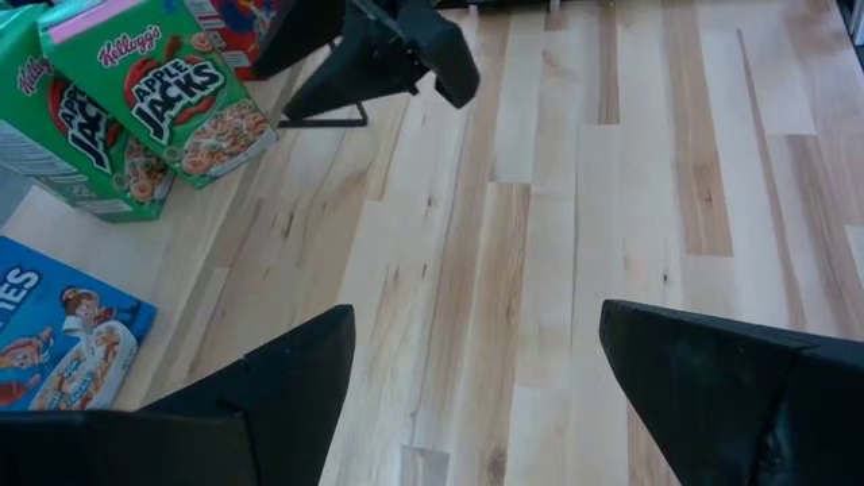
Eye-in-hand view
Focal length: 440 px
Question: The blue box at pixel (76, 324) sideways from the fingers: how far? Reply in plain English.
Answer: The lateral offset of the blue box at pixel (76, 324) from the gripper fingertips is 19.9 cm to the left.

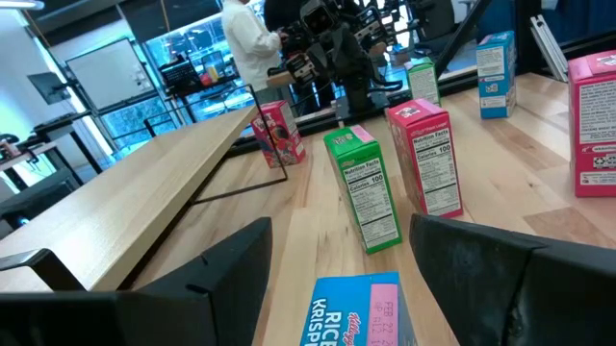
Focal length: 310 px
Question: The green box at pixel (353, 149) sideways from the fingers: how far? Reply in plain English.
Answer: The lateral offset of the green box at pixel (353, 149) from the gripper fingertips is 3.0 cm to the right.

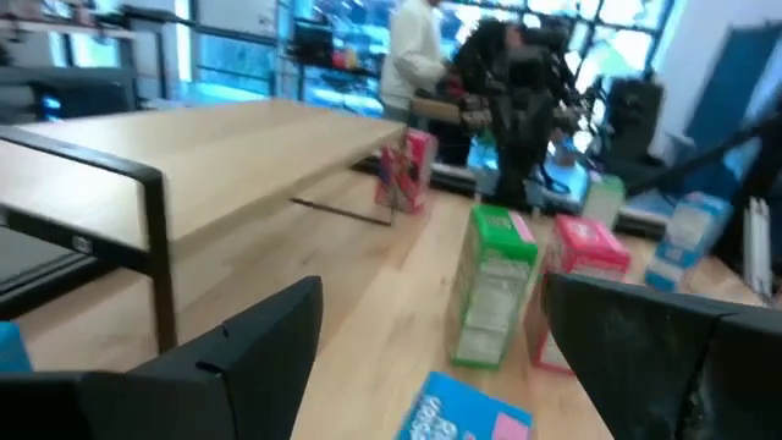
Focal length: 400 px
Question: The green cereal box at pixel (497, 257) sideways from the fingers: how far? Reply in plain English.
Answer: The lateral offset of the green cereal box at pixel (497, 257) from the gripper fingertips is 6.8 cm to the right.

